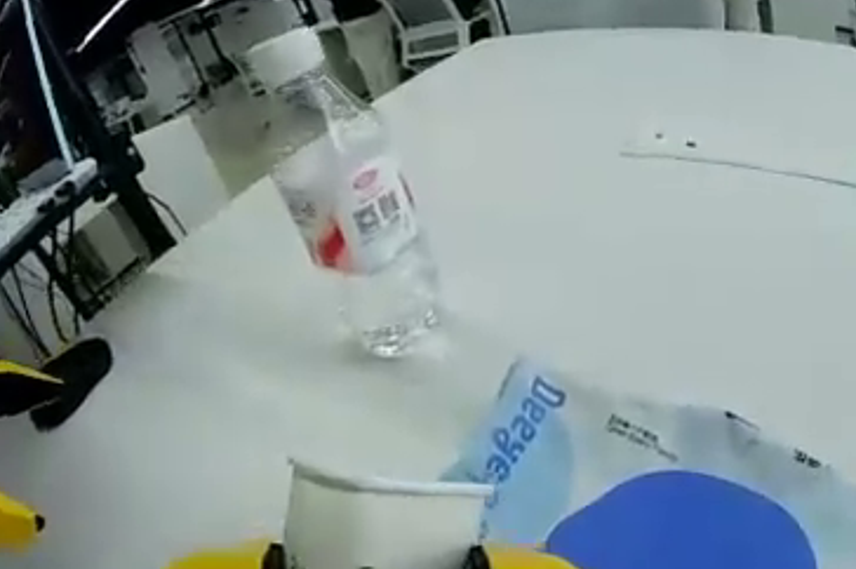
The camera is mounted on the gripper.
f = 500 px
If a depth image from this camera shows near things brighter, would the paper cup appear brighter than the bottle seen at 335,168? yes
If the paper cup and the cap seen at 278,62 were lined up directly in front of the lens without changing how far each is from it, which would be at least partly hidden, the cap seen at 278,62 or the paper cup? the cap
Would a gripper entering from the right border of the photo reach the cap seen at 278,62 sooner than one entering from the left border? no
